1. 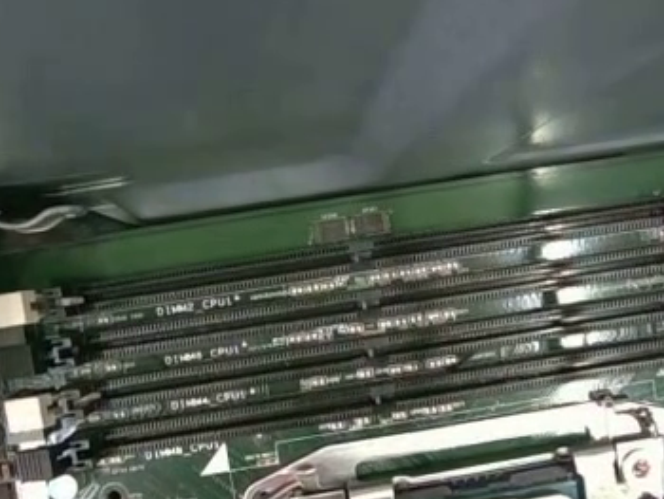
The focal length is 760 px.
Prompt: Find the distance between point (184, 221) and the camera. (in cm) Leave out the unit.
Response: 16.2

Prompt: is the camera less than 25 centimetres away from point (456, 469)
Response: yes

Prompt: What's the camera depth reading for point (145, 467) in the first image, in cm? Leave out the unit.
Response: 15.9

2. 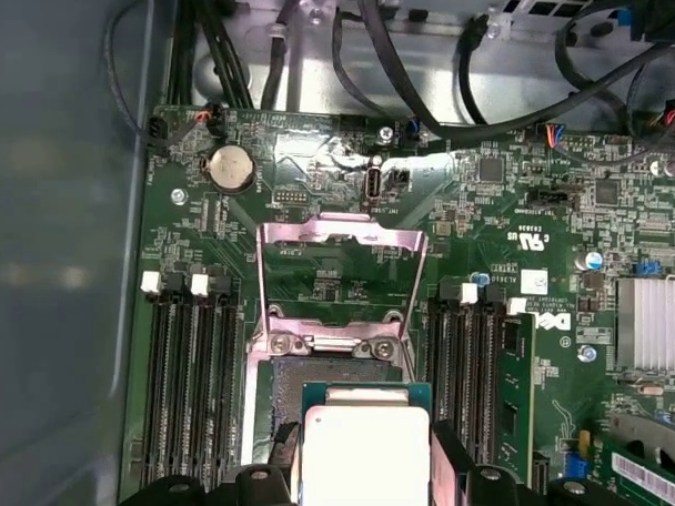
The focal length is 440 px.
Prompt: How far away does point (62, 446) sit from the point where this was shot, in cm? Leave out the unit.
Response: 15.2

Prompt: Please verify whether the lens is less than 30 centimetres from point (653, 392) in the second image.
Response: yes

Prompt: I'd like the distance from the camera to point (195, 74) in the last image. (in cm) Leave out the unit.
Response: 22.7

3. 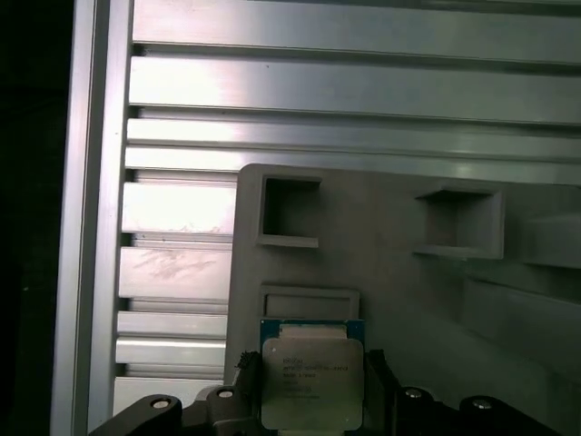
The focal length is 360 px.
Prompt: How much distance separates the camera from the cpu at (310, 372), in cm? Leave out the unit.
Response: 15.0

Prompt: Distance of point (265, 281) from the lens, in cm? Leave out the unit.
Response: 21.5

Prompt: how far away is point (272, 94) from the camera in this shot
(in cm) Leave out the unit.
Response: 22.5

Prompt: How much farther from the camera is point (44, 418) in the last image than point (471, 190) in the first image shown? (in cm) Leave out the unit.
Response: 86.7

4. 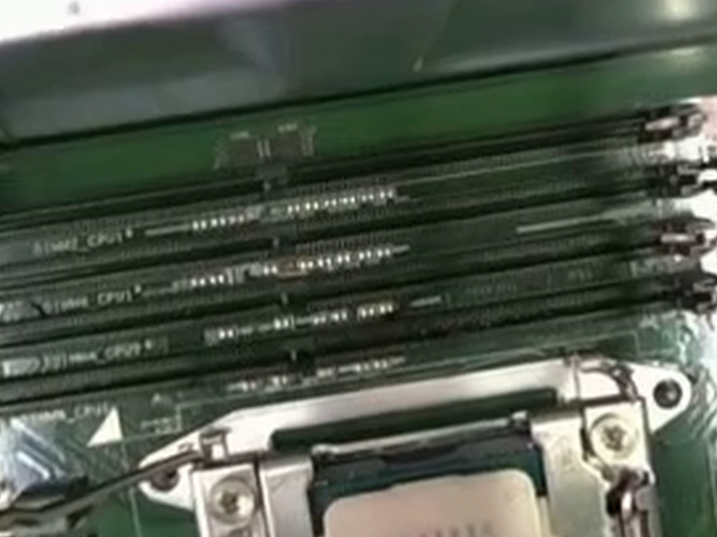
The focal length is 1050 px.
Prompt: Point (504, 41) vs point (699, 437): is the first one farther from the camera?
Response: no

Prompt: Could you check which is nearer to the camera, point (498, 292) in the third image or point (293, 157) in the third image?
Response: point (498, 292) in the third image

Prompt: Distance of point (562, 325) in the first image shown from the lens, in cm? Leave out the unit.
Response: 16.5

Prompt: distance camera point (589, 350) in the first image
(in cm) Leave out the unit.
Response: 16.6

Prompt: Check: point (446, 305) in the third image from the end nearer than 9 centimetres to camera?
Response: no

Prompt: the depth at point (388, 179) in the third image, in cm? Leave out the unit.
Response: 21.9

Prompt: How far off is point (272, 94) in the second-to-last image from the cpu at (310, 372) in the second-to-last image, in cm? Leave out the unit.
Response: 16.3

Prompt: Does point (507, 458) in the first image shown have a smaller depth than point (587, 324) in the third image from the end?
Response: yes

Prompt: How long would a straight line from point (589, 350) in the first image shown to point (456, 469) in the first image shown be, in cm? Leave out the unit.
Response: 4.0

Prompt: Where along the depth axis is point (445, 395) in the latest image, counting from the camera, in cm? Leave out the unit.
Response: 19.3

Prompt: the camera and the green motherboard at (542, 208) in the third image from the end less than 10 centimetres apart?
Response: no

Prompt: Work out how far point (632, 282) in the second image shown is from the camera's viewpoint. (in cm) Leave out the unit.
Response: 19.9

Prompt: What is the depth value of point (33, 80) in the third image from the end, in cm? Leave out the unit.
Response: 12.8

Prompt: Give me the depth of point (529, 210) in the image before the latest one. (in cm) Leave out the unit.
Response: 22.1

